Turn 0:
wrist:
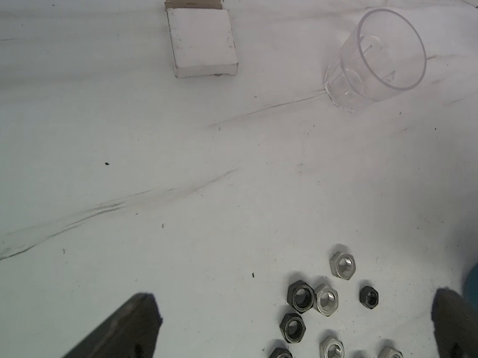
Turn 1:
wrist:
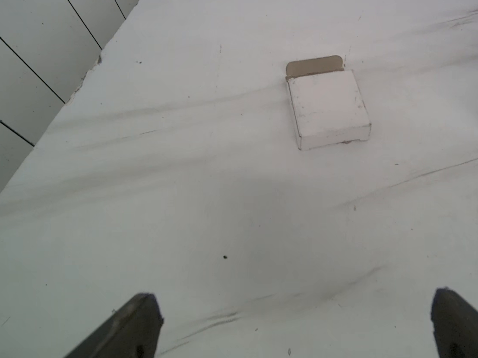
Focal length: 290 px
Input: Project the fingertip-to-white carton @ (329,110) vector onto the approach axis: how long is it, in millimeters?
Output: Ignoring sideways offset, the white carton @ (329,110) is ahead of the fingertips along the gripper's pointing direction by 160 mm.
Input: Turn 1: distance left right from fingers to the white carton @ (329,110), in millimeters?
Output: Centering the tool tip on the white carton @ (329,110) calls for a sideways translation of 38 mm to the right.
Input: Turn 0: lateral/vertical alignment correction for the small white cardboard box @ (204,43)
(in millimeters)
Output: The gripper is lined up with the small white cardboard box @ (204,43) once it moves 78 mm to the left and 36 mm up.
